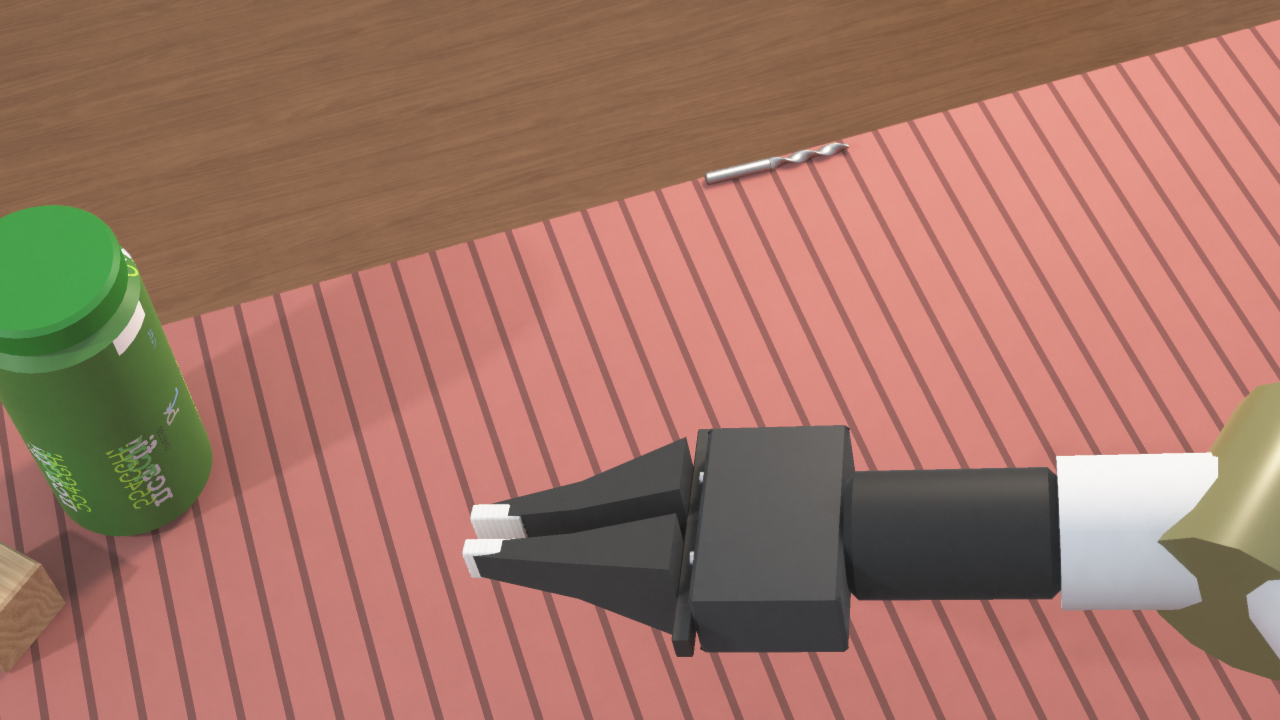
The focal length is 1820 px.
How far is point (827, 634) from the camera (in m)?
0.589
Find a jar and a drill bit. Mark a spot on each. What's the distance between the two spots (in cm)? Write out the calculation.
Jar: pixel (94, 375), depth ≈ 67.3 cm
Drill bit: pixel (771, 163), depth ≈ 86.8 cm
Offset in the image plane ≈ 28.3 cm
Depth offset = 86.8 - 67.3 = 19.5 cm
Total distance = √(offset in the image plane² + depth offset²) = √(28.3² + 19.5²) = 34.4 cm
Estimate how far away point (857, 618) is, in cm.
73.4
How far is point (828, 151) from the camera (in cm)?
87.2
